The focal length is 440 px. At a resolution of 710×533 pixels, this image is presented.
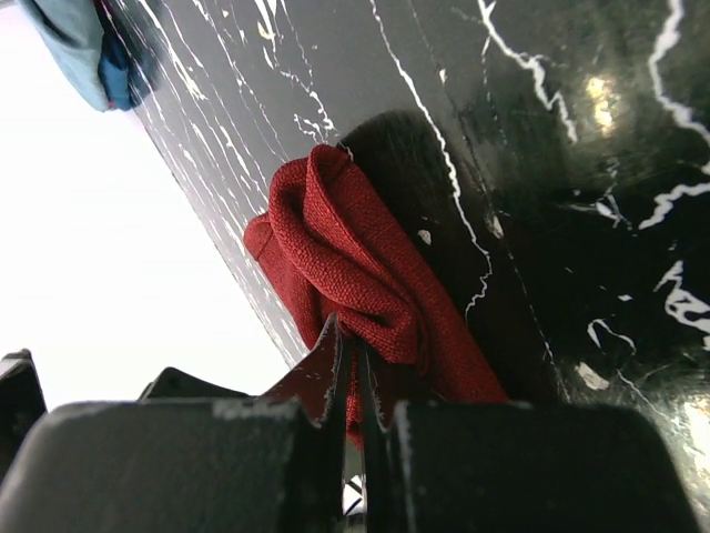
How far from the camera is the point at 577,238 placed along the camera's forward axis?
7.0 centimetres

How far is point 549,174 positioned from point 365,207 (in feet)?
0.183

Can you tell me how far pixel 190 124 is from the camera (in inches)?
11.77

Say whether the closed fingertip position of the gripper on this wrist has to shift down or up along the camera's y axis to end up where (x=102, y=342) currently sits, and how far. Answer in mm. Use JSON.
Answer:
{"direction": "down", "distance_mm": 83}

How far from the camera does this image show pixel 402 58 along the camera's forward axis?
8.2 centimetres

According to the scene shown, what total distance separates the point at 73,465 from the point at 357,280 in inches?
3.38

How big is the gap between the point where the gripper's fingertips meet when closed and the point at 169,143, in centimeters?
39.2

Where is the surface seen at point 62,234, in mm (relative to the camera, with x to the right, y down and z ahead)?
(-404, -49, 585)

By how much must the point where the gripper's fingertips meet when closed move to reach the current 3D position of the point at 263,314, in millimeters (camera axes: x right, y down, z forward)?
(-122, 37, 413)

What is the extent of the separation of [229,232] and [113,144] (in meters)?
0.308

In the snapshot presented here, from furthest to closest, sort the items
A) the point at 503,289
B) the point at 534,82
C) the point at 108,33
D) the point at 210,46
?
the point at 108,33 → the point at 210,46 → the point at 503,289 → the point at 534,82

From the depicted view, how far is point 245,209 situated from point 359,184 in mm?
191

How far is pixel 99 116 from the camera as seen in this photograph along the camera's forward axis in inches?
23.26

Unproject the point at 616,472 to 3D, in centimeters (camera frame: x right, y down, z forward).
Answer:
(1.8, 1.4, 3.0)

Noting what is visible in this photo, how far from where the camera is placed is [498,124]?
7.1cm

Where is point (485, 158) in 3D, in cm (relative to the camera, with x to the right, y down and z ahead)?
(2.3, -2.0, 7.8)

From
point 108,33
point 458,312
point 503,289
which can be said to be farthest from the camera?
point 108,33

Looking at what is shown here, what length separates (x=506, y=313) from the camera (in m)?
0.099

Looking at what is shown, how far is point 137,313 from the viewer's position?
63.2cm

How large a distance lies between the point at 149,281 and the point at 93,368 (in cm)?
14.4

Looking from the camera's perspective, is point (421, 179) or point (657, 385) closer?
point (657, 385)

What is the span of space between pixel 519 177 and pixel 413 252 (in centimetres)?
4.4

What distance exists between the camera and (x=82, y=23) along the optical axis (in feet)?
1.120

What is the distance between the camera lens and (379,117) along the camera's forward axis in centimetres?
9.9

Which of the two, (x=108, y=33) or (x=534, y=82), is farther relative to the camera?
(x=108, y=33)

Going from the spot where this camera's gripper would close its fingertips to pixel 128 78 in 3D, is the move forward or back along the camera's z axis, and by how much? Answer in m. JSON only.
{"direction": "forward", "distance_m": 0.278}

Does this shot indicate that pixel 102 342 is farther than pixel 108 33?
Yes
